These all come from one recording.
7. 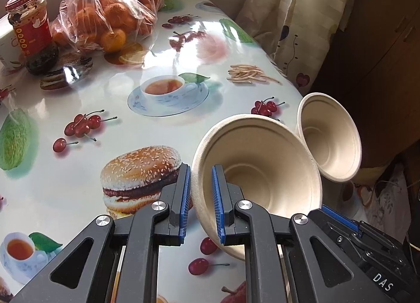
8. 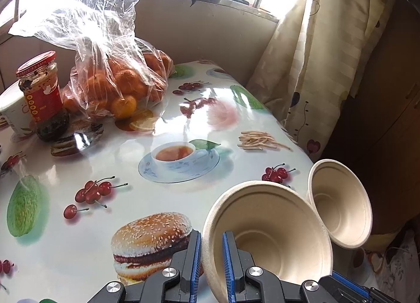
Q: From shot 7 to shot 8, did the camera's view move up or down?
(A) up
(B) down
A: A
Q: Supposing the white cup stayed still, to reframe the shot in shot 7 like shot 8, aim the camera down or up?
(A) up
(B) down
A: A
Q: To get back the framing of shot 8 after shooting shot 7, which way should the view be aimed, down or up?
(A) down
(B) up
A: B
